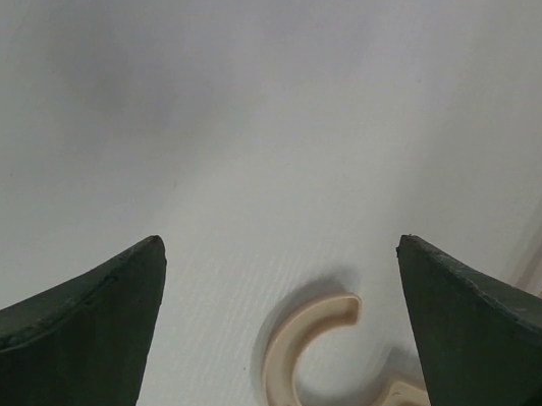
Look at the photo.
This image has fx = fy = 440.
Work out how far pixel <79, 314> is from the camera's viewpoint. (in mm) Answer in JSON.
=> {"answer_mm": 87}
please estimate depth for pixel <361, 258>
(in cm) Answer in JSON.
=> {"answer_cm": 21.6}
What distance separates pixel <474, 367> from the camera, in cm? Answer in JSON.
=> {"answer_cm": 9.2}
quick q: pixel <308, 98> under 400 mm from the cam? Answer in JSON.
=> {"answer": true}
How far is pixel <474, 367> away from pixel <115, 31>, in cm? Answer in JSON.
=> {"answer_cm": 17.7}
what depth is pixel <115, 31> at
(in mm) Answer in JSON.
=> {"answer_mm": 183}
